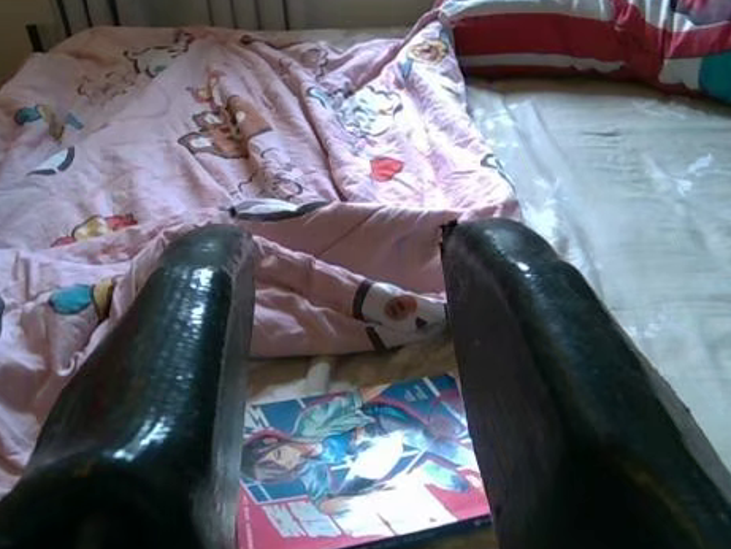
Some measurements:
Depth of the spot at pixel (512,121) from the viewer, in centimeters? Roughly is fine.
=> approximately 106 centimeters
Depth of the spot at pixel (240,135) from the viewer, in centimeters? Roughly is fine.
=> approximately 99 centimeters
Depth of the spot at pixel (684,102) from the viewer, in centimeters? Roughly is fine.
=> approximately 108 centimeters
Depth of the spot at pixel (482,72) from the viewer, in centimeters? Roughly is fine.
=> approximately 122 centimeters
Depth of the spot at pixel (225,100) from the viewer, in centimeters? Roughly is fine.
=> approximately 110 centimeters
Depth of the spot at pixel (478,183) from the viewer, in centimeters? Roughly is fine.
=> approximately 83 centimeters
